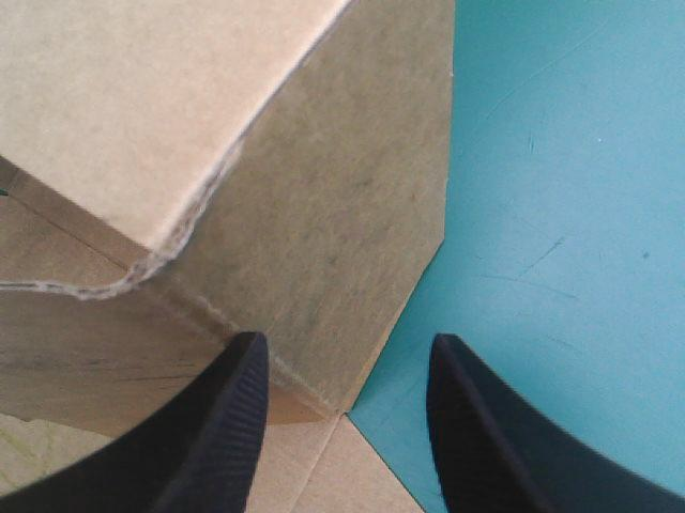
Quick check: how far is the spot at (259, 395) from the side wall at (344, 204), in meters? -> Straight line: 0.050 m.
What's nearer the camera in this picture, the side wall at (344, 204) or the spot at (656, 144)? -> That would be the side wall at (344, 204).
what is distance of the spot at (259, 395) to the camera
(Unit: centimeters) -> Roughly 11.1 cm.
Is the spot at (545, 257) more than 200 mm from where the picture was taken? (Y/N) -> Y
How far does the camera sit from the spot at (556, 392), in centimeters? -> Estimated at 23.7 cm.
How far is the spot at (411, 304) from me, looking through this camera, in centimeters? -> I'd say 26.3 cm.
